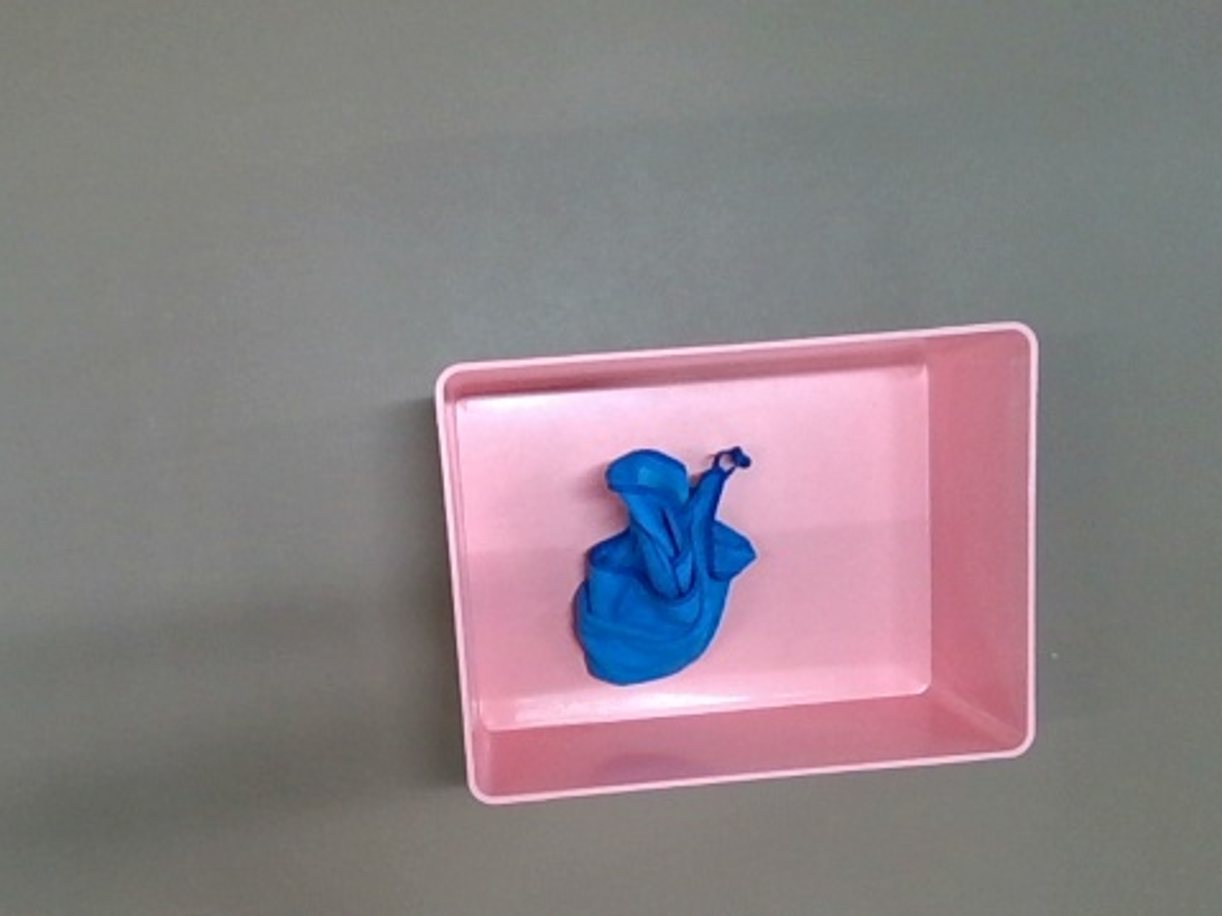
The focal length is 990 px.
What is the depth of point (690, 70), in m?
0.582
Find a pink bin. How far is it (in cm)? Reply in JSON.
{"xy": [868, 646], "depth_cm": 64.3}
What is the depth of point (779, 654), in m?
0.643
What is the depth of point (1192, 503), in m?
0.631
